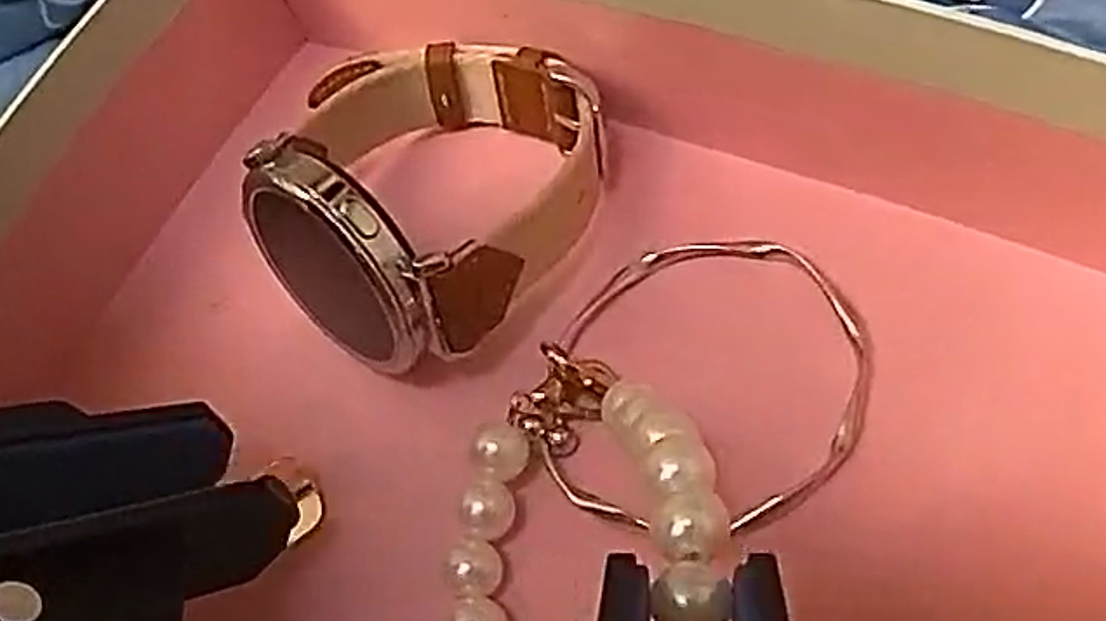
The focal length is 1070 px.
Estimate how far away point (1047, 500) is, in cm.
15.4
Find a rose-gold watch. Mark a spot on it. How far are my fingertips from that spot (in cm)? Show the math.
Where the fingertips would meet: pixel (691, 603), depth ≈ 12.9 cm
Rose-gold watch: pixel (390, 305), depth ≈ 15.7 cm
Ahead = object depth - fingertip depth = 15.7 - 12.9 = 2.8 cm
Right of the fingertips ≈ -4.5 cm
Down from the fingertips ≈ -3.7 cm
Straight-line distance = sqrt(ahead^2 + right^2 + down^2) = sqrt(2.8^2 + (-4.5)^2 + (-3.7)^2) = 6.5 cm
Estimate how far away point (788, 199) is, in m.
0.19
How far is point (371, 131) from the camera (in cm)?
19.3
